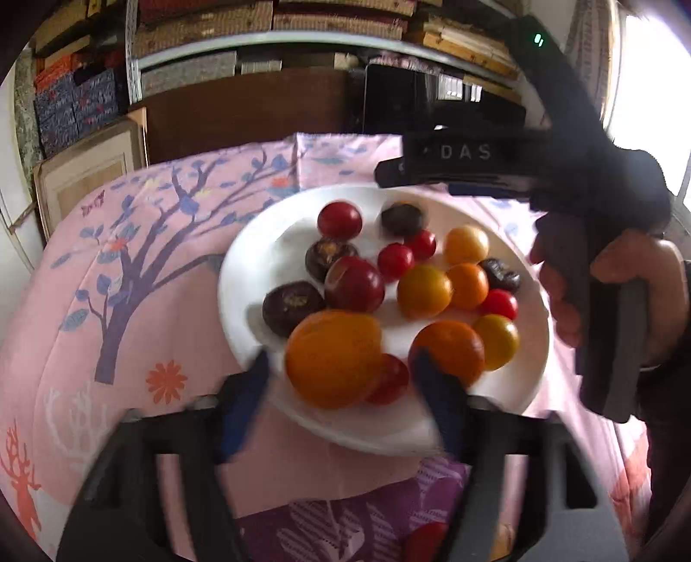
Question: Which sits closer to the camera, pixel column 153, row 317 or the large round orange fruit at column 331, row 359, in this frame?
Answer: large round orange fruit at column 331, row 359

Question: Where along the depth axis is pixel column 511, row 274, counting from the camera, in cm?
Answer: 19.6

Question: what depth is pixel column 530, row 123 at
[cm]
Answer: 99.9

